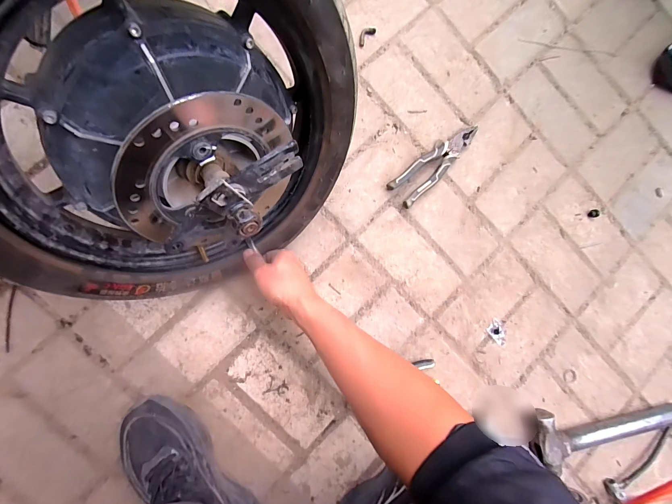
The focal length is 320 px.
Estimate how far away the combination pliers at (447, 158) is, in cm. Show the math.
Edge pixels: (403, 201), (473, 137)
Real size parallel to the image plane ≈ 16.4 cm
Size in the image = √((473 − 403)² + (201 − 137)²) = 95 px
Distance = focal length × real size / size in the image = 320 × 16.4 / 95 = 55.2 cm
